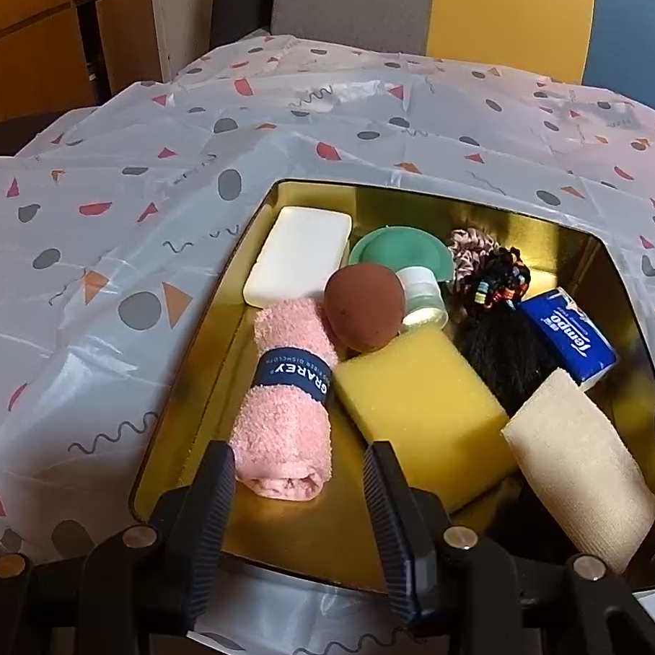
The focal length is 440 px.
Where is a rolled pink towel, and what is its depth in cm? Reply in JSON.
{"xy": [283, 409], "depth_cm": 21.7}
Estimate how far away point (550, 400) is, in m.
0.215
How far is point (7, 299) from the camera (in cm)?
33.3
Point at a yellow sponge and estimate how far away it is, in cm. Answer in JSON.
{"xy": [424, 402], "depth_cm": 22.7}
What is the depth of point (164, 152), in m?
0.481
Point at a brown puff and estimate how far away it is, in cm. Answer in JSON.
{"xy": [366, 308], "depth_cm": 24.8}
